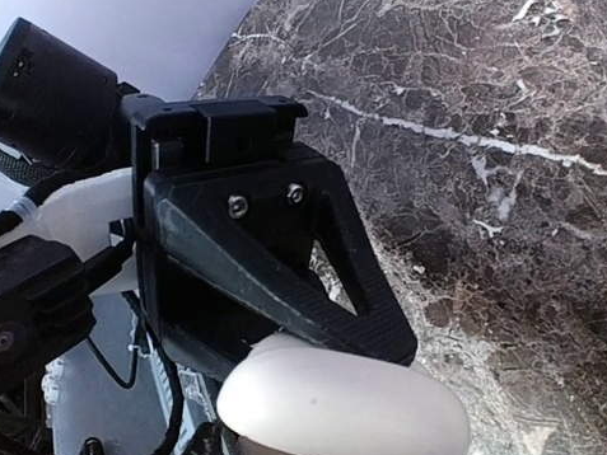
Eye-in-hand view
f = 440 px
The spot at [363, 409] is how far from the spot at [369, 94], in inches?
Straight line: 11.0 inches.

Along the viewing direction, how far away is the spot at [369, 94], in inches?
That's 12.4 inches.

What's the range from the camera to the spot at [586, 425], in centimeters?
I'd say 14.6 centimeters.

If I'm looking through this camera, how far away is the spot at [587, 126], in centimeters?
Roughly 18.6 centimeters.

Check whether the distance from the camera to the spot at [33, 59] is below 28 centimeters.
Yes

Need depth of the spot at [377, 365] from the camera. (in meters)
I'd estimate 0.081 meters.

